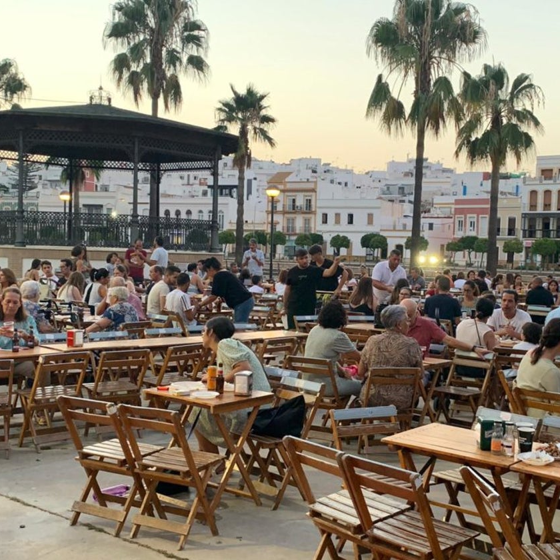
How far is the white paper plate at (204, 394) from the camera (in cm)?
549.6
